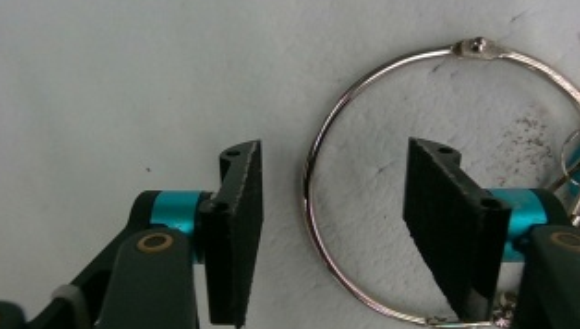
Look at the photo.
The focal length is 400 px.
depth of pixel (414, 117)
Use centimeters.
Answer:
I'd say 11.8 centimeters.
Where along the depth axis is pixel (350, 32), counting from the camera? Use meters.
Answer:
Pixel (350, 32) sits about 0.114 meters away.
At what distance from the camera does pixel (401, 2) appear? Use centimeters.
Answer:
That's 11.3 centimeters.
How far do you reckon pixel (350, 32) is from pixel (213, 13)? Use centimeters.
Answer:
I get 3.9 centimeters.
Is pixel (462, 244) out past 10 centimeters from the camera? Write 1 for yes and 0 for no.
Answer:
0
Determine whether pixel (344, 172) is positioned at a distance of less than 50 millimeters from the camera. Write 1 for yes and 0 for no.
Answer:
0
